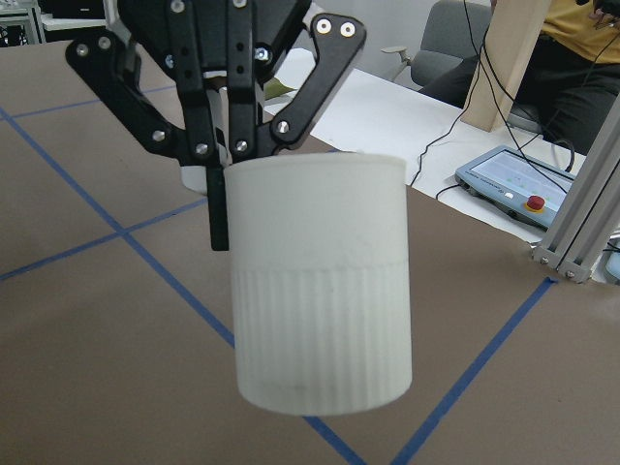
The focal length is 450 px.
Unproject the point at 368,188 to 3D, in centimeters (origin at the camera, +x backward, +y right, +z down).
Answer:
(-17.2, 2.2, -1.6)

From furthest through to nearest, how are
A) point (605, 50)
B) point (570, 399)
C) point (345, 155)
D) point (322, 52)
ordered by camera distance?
point (605, 50), point (570, 399), point (322, 52), point (345, 155)

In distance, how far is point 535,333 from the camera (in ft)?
1.582

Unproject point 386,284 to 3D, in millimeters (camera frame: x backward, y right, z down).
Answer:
(-178, 30, 21)

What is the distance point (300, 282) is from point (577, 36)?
5.041ft

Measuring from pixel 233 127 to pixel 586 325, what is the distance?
0.481 meters

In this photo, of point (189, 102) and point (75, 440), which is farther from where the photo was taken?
point (75, 440)

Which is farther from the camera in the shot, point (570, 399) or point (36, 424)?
point (570, 399)

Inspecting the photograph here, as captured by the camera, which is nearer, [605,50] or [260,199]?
[260,199]

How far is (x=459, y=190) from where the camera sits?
0.932 metres

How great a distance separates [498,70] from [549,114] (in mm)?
357

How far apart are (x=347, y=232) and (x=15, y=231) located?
509 mm

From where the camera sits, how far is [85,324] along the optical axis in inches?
16.95

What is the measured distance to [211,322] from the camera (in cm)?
45.0

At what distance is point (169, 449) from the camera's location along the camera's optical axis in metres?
0.343

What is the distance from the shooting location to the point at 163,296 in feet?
1.539

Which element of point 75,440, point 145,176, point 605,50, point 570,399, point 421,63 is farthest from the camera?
point 421,63

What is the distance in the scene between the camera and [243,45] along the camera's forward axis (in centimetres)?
19.0

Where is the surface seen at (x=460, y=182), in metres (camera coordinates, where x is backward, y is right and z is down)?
(-0.937, 0.312, -0.101)

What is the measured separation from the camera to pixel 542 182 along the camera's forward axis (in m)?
0.930

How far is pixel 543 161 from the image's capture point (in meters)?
1.088

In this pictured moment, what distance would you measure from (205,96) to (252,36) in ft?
0.107

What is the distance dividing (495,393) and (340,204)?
336mm
